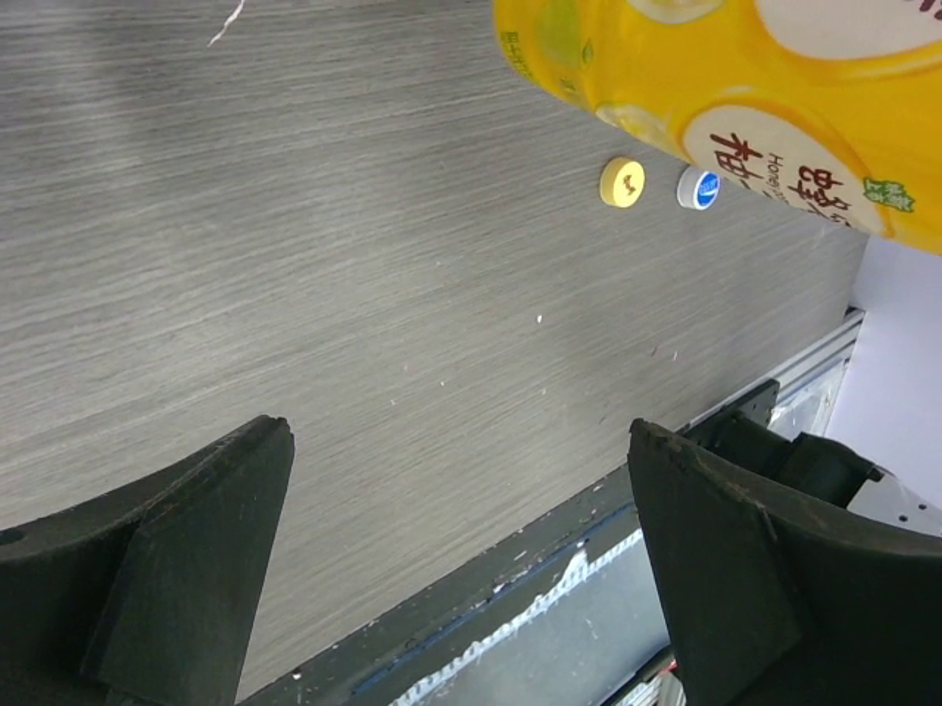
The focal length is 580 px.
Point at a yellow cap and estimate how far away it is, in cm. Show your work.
Pixel: (623, 177)
Edge pixels: (622, 158), (622, 206)
Apparent size = 206 - 158 = 48 px
Actual size: about 3.0 cm
Distance from the camera = focal length * actual size / apparent size = 580 * 3.0 / 48 = 36.2 cm
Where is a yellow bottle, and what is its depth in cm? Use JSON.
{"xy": [802, 99], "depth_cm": 12.1}
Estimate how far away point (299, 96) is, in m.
0.241
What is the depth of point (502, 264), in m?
0.346
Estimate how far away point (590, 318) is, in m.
0.417
